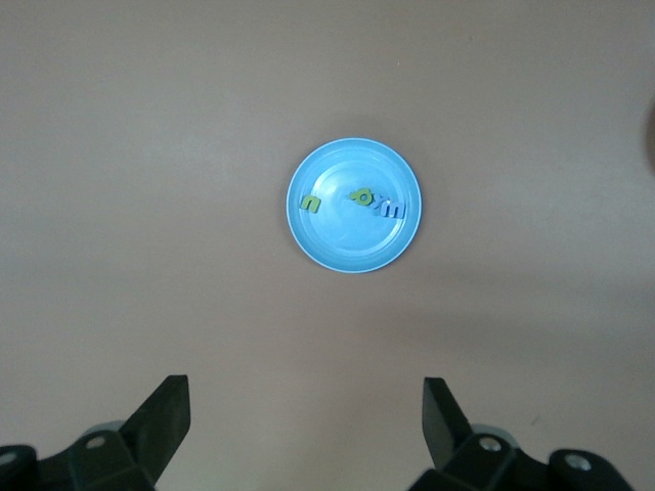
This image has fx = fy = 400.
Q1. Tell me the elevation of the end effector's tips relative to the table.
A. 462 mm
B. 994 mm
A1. A

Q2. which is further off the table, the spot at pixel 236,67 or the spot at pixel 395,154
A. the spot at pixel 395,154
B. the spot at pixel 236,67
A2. A

